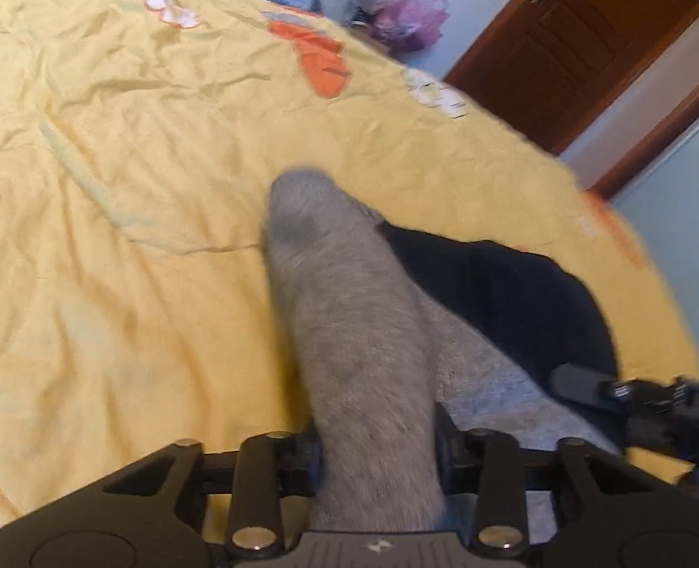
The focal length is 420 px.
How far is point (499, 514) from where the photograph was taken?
0.062 m

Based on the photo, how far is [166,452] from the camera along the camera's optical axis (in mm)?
88

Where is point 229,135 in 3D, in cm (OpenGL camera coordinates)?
(-8.0, 9.8, -25.8)

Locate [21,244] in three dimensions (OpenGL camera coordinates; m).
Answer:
(-0.144, 0.020, -0.142)

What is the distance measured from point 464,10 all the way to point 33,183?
7.456 ft

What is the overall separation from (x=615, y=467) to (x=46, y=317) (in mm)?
191

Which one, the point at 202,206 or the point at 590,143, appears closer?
the point at 202,206

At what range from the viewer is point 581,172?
90.09 inches

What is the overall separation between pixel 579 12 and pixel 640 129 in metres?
0.783

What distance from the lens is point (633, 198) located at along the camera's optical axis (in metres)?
1.204

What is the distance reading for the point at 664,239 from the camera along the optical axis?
1065 millimetres

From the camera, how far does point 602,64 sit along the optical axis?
74.02 inches

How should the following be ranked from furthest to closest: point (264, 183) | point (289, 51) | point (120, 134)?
point (289, 51) > point (264, 183) > point (120, 134)

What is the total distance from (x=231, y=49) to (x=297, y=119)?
9.9 centimetres

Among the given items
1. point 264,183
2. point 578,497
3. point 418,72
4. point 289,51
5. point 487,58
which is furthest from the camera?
point 487,58

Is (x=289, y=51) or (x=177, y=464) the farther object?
(x=289, y=51)

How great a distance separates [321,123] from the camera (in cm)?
32.5

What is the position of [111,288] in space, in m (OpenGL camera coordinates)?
(-0.102, 0.000, -0.159)

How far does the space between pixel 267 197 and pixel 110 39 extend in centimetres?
19.5

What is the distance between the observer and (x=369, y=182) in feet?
1.026

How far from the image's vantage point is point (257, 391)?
16.8 cm

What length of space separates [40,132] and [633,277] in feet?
2.352

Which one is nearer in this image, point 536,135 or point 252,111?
point 252,111
